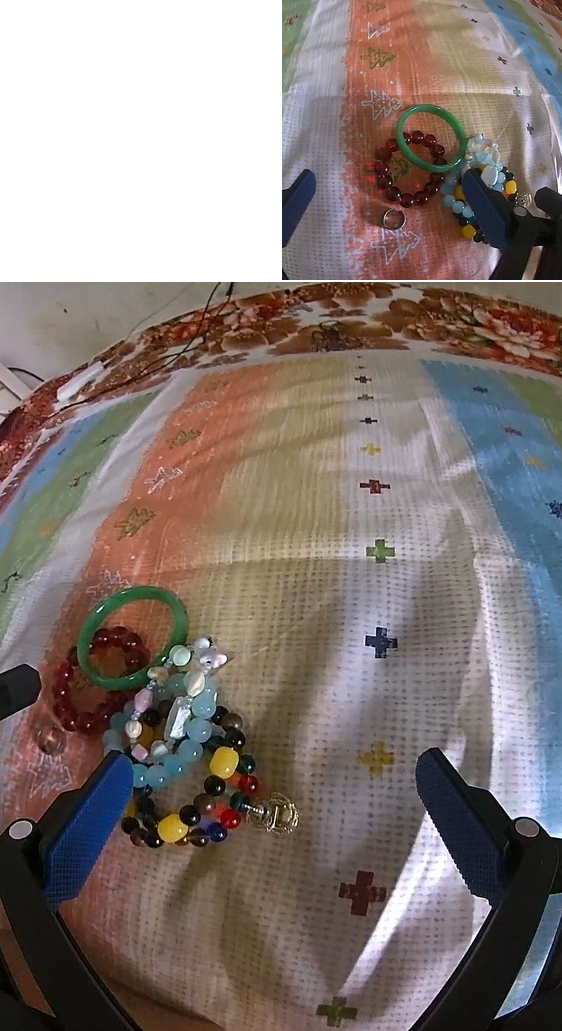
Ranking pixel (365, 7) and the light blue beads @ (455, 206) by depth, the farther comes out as pixel (365, 7).
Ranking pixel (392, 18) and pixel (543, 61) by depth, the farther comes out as pixel (543, 61).
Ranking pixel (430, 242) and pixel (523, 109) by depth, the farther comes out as pixel (523, 109).
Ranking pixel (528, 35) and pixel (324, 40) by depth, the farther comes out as pixel (528, 35).
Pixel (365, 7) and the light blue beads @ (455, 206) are 0.319 metres apart.
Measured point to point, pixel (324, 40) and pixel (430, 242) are 0.271 metres apart.
